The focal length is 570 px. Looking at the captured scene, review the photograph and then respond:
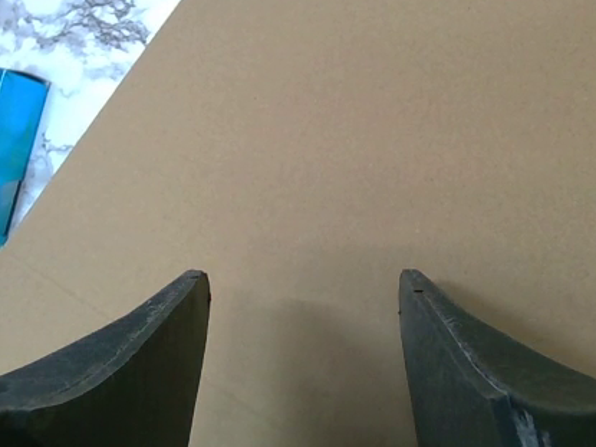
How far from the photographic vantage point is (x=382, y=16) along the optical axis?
0.185 meters

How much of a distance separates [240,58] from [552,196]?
0.420 ft

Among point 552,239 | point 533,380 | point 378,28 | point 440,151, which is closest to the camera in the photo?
point 533,380

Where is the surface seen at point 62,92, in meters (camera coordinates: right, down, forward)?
(-0.191, -0.106, 0.463)

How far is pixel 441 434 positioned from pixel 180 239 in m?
0.119

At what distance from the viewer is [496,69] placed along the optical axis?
153 mm

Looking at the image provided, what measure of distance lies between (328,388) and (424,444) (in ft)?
0.135

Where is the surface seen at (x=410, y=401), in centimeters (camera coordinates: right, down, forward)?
(2.8, 4.5, 14.1)

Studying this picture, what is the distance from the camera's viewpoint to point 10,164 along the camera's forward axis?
46.6 centimetres

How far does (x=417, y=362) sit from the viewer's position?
12.3 centimetres

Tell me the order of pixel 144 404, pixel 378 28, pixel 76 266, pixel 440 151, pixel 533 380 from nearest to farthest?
pixel 533 380, pixel 144 404, pixel 440 151, pixel 378 28, pixel 76 266

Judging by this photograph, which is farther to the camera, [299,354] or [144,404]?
[299,354]

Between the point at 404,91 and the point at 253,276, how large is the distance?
0.072m

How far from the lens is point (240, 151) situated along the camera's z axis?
193mm

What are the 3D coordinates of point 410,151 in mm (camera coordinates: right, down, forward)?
(32, -21, 160)

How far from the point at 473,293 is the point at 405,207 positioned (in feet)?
0.101

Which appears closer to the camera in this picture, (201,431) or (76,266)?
(201,431)

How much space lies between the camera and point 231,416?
16.7 centimetres

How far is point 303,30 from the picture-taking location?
20.3 cm

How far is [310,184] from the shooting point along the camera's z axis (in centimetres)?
17.4

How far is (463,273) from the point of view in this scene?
0.463 ft

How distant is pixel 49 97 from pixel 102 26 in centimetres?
7.8

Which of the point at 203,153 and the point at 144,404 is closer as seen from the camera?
the point at 144,404
